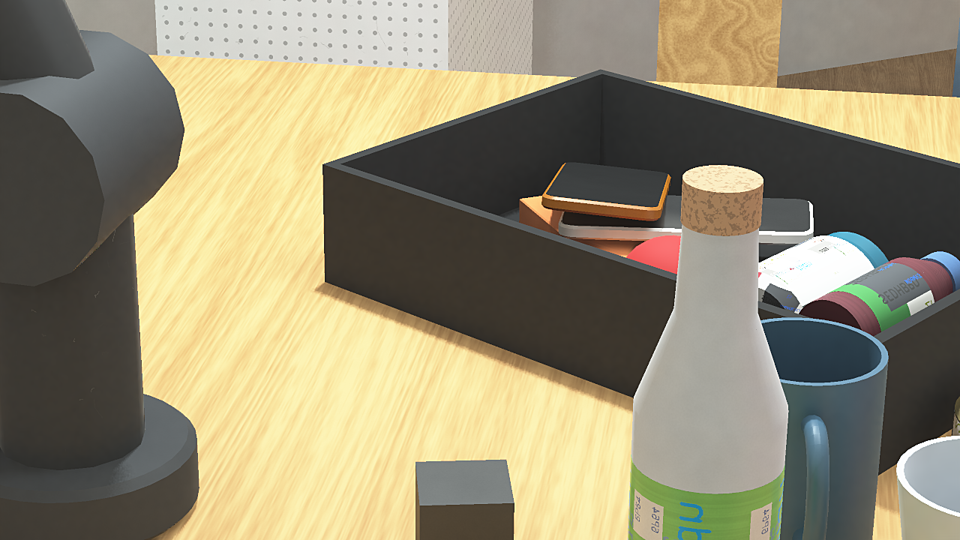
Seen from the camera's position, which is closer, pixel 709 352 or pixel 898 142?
pixel 709 352

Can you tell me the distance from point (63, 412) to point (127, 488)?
0.149ft

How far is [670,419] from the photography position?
0.825m

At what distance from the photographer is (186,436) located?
41.18 inches

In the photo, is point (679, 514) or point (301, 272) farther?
point (301, 272)

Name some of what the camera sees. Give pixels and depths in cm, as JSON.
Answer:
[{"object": "phone", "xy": [607, 191], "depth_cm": 131.4}]

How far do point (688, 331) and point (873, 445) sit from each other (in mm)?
195

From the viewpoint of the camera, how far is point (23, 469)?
1013 mm

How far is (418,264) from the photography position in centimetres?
125.4

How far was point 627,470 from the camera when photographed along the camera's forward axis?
3.584 ft

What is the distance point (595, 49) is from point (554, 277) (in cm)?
328.2

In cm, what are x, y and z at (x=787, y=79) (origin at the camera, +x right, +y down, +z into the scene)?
(65.4, -40.6, 464.7)

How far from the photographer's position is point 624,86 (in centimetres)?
144.6

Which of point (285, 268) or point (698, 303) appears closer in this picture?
point (698, 303)

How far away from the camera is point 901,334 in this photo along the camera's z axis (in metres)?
1.069

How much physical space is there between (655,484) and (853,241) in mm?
408

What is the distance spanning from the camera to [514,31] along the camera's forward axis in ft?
9.728

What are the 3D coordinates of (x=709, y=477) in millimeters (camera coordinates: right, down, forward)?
(87, 78, 826)
